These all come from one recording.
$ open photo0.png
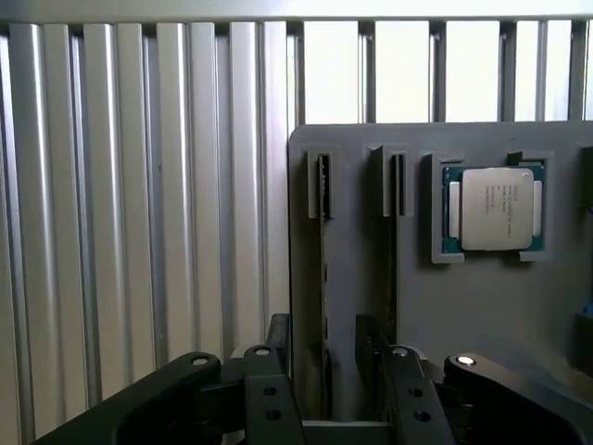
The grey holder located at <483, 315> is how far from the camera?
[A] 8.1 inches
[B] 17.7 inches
A
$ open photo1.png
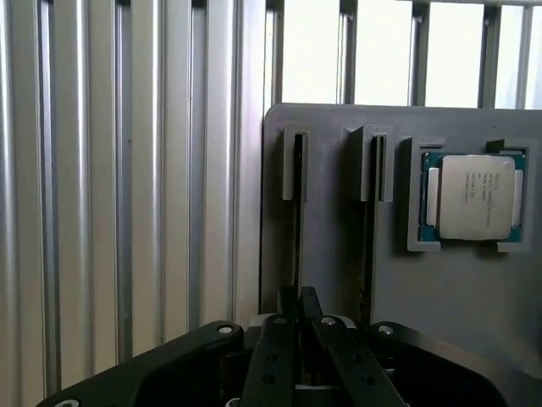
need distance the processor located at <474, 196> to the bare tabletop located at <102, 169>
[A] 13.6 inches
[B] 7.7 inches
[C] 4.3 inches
B
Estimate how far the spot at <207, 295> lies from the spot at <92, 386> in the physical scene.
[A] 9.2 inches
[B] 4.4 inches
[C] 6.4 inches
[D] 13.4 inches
B
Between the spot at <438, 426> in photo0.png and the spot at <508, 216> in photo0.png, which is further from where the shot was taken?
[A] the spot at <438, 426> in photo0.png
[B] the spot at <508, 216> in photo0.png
B
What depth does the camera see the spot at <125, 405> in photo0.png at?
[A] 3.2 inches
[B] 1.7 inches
A
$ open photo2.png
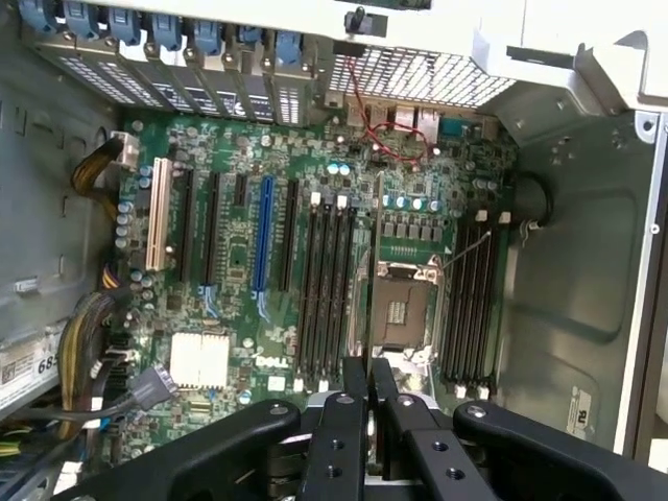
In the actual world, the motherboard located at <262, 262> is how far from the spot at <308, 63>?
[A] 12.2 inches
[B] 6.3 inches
B
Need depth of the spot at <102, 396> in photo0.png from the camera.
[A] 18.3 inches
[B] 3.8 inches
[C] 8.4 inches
C
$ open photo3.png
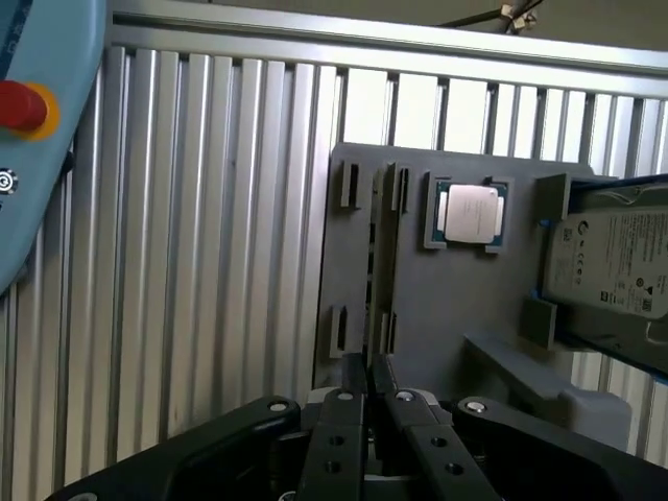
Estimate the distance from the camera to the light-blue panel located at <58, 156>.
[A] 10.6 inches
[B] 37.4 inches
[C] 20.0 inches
A
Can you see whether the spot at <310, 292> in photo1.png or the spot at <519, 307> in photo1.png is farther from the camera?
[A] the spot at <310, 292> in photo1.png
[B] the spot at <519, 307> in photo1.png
B
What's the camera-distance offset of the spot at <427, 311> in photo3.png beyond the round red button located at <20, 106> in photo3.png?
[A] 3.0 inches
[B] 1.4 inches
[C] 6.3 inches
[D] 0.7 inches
A
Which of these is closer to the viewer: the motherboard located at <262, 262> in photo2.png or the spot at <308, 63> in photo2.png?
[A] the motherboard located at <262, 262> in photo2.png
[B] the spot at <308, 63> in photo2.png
B
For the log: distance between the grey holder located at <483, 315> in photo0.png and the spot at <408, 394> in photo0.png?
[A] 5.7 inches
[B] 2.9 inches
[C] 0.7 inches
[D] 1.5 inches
A
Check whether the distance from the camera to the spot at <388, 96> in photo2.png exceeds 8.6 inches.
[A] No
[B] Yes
B
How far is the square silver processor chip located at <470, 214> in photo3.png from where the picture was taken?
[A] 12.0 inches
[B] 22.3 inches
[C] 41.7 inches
A
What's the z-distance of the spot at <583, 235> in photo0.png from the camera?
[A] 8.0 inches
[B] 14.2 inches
A
